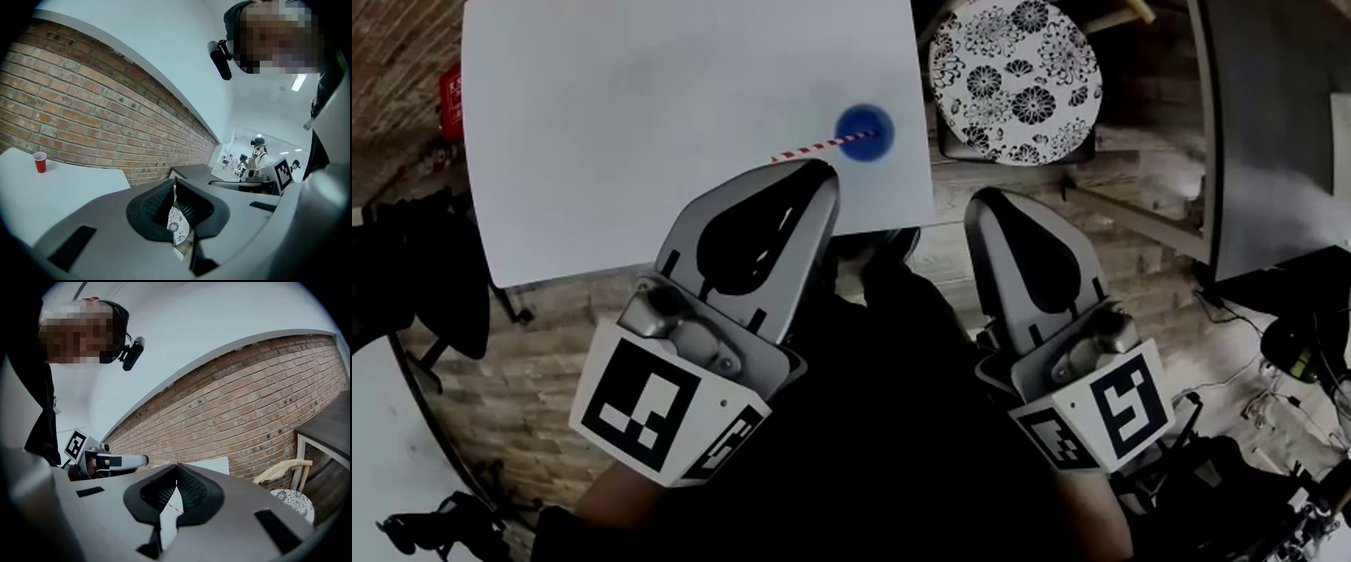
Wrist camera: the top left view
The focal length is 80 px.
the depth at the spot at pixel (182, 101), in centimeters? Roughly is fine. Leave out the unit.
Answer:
72
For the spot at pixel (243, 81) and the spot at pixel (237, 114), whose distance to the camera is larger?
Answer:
spot at pixel (237, 114)
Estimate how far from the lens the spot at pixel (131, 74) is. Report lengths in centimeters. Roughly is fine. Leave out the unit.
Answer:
42
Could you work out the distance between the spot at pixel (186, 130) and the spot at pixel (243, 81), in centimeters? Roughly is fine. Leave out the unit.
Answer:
232
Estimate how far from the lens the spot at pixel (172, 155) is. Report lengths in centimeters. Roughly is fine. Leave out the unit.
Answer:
97
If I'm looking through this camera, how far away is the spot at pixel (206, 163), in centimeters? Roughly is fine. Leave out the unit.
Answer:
231
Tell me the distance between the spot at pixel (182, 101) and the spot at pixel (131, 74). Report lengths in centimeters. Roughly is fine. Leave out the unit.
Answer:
47
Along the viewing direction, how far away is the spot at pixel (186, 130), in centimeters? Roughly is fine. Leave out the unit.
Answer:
103
